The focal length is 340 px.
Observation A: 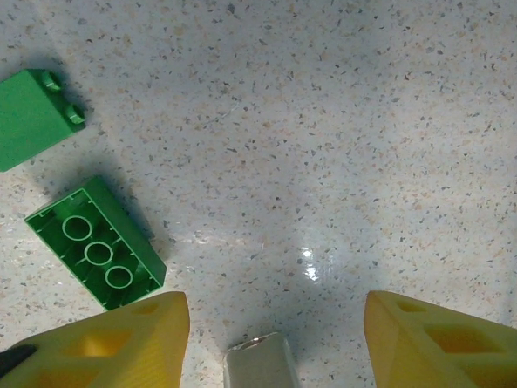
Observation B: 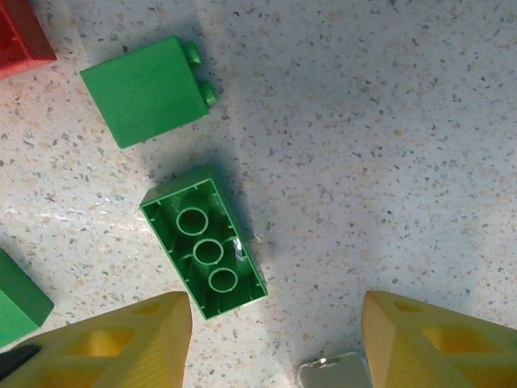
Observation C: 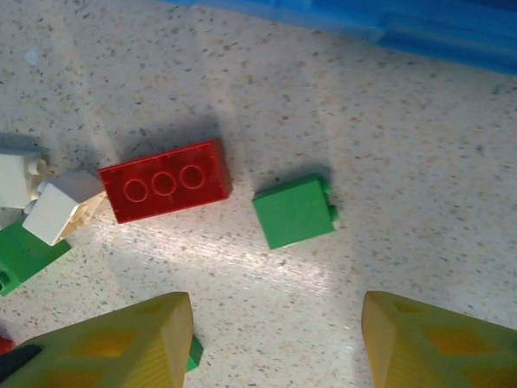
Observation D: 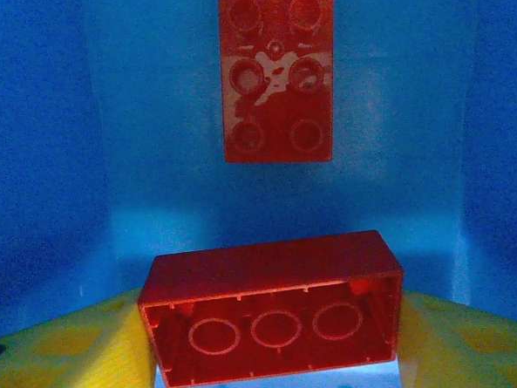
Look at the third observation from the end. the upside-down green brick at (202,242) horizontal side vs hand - left
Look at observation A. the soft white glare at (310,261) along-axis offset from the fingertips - 9.9cm
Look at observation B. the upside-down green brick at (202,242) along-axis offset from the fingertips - 5.0cm
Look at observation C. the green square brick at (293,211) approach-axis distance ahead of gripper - 9.2cm
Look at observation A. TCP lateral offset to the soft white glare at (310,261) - right by 2.2cm
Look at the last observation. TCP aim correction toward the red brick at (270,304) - left by 0.2cm and up by 0.6cm
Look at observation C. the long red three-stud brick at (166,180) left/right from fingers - left by 5.8cm
